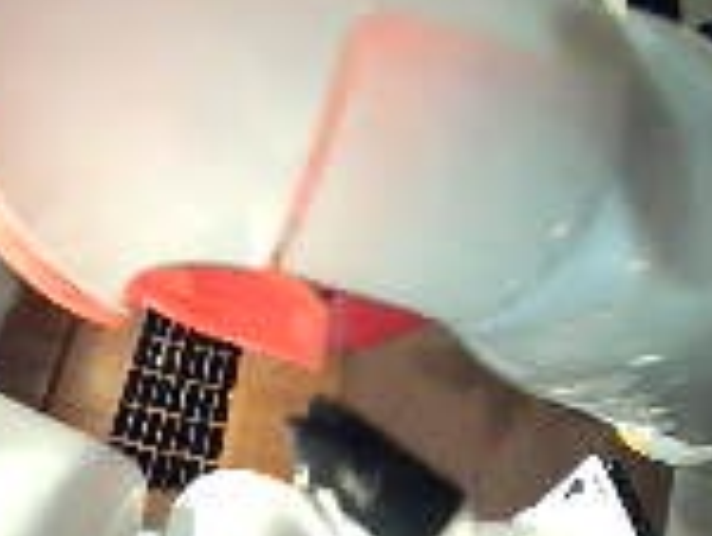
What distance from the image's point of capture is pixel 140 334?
2.60 metres

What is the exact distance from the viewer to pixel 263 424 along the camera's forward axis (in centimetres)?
255.7

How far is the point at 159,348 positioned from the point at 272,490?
290.7 centimetres

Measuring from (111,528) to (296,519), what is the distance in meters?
0.11

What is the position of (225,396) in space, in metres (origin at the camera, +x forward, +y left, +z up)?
(2.641, 1.002, -1.011)

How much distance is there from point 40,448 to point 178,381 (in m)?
2.82

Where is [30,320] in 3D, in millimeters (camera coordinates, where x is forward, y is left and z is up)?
(2177, 2617, -319)

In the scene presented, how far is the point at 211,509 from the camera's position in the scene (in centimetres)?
16.9

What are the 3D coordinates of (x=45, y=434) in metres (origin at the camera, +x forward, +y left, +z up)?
(0.133, 0.163, -0.086)

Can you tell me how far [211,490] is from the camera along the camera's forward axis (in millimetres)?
185

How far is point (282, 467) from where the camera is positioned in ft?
7.91

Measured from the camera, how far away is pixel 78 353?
2.24m

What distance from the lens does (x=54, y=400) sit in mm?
1953

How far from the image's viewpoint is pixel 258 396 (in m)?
2.68

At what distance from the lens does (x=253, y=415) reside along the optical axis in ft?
8.44

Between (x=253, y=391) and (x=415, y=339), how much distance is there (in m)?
1.37
